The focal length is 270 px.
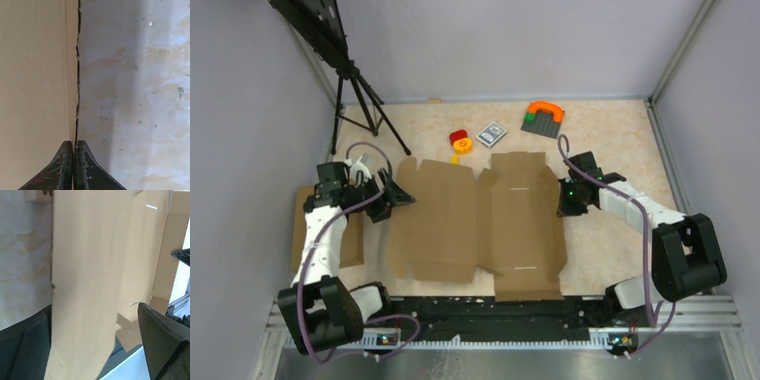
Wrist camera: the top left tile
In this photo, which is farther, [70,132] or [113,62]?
[70,132]

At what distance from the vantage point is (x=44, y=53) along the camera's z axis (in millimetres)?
166

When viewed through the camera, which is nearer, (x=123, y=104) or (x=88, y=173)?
(x=88, y=173)

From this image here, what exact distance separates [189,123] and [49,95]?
0.299 feet

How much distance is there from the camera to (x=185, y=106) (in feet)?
0.534

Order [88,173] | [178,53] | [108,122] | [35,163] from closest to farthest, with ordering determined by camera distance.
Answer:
[88,173] → [178,53] → [108,122] → [35,163]

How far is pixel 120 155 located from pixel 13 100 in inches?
3.35

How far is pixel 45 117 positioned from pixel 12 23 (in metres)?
0.066

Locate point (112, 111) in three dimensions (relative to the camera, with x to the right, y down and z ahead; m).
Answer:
(0.011, 0.011, 0.173)

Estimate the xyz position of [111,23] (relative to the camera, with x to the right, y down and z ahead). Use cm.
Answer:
(0.9, -4.0, 15.1)

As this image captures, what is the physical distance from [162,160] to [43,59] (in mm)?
105

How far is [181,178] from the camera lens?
185 mm

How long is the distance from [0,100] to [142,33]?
107 mm

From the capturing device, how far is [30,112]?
0.609ft

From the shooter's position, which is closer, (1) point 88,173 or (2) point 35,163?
(1) point 88,173

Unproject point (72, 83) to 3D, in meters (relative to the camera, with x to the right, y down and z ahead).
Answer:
(-0.015, -0.007, 0.170)

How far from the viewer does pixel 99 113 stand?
176mm

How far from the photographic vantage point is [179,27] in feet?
0.477

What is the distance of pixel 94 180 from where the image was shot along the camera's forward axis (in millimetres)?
87

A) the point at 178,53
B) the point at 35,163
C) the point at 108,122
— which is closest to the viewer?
the point at 178,53

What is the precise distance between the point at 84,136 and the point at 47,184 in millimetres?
104

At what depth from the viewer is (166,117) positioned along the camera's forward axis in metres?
0.168

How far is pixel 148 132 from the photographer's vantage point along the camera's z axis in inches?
6.89
